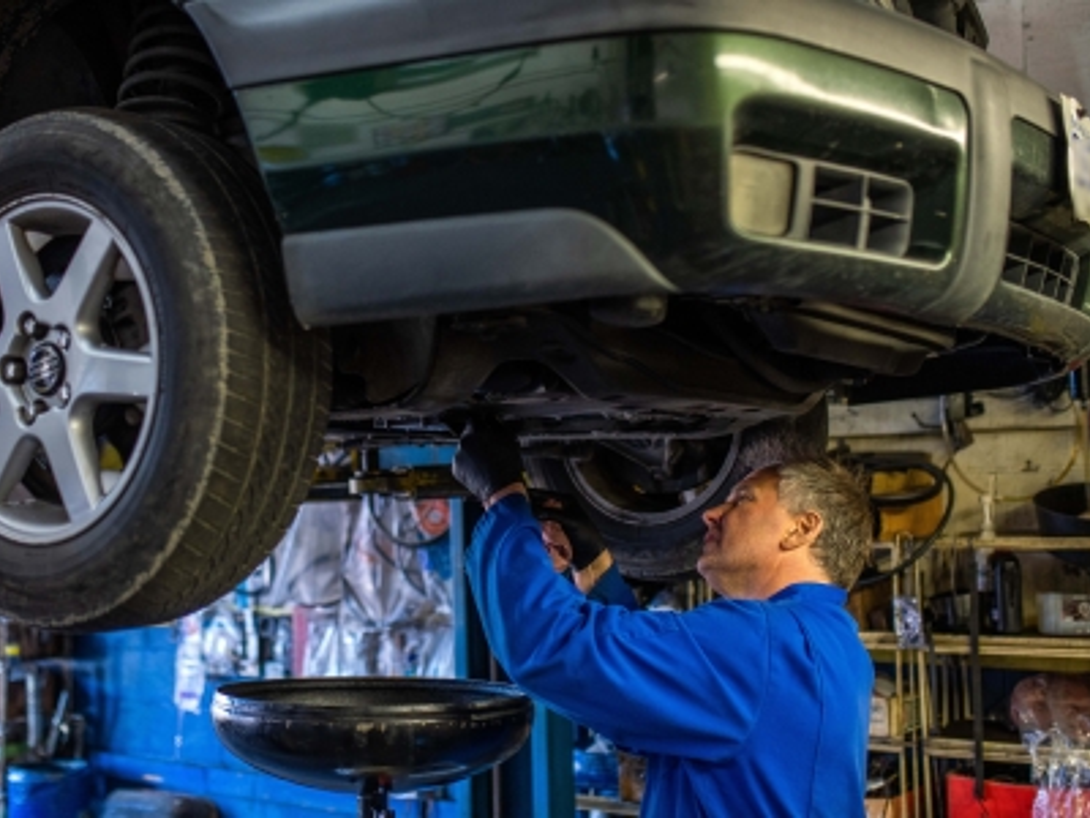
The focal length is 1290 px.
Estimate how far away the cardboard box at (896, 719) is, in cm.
527.3
